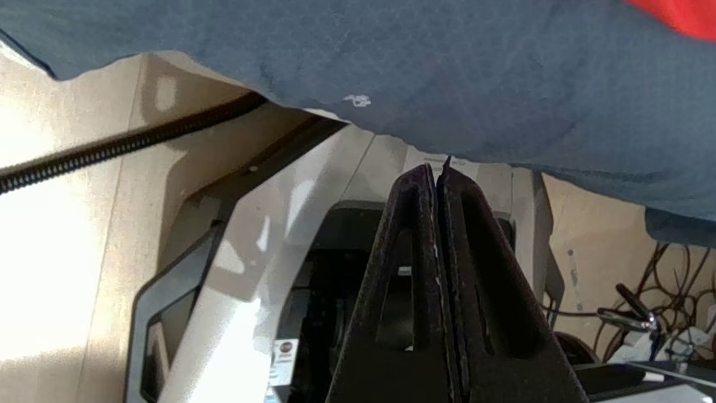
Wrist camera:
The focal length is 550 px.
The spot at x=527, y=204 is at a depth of 679 millimetres.
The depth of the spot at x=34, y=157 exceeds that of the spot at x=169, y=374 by 92 millimetres.
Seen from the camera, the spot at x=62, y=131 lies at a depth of 656 millimetres.
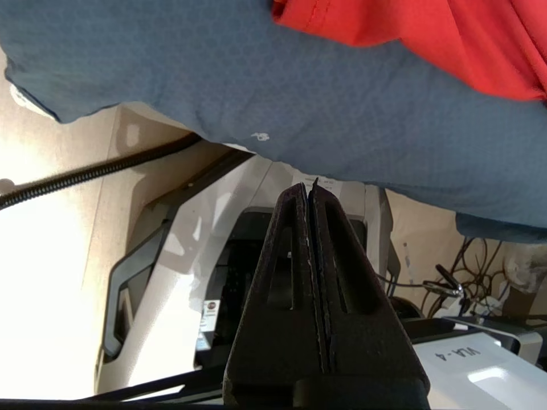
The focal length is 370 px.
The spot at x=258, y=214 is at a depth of 570 millimetres.
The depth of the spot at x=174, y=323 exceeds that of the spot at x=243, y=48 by 378 millimetres.
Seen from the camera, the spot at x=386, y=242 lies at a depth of 723 millimetres.
